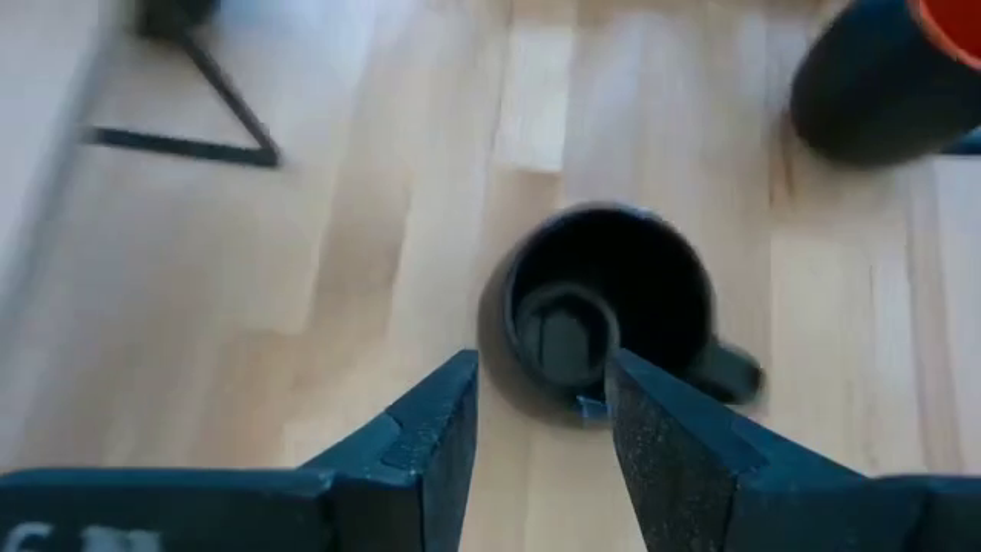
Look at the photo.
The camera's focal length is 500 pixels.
What would the camera-frame (x right, y down, z forward) coordinates of the mug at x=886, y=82 be, in millimetres, if you shifted the origin to the gripper's fingertips?
Answer: (203, -127, 157)
Locate the handle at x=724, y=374 relative to the gripper fingertips. Express the answer as x, y, z in millimetres on the camera axes x right, y down, z forward.
Answer: (93, 23, 113)
